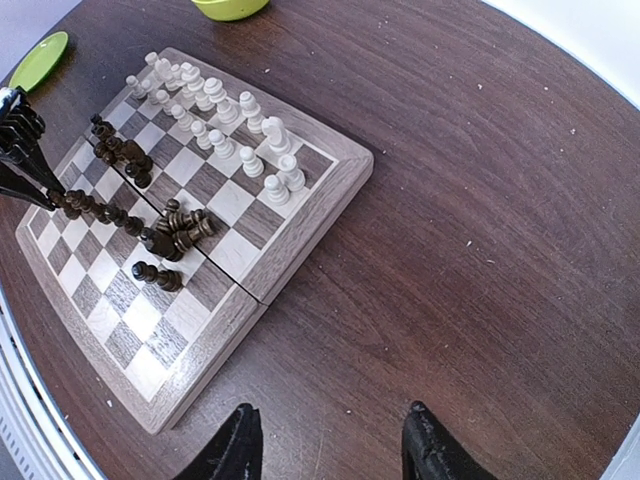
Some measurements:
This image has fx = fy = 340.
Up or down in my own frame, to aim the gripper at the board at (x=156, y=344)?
Go down.

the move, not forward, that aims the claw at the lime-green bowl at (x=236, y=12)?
Slide 10.9cm to the left and 19.9cm up.

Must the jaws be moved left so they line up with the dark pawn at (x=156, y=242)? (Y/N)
Y.

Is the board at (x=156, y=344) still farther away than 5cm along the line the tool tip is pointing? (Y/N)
Y.

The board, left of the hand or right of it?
I'm going with left.

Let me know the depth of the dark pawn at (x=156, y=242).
Maybe 21.7cm.

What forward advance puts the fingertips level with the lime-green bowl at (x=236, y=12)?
That'd be 35.2cm.

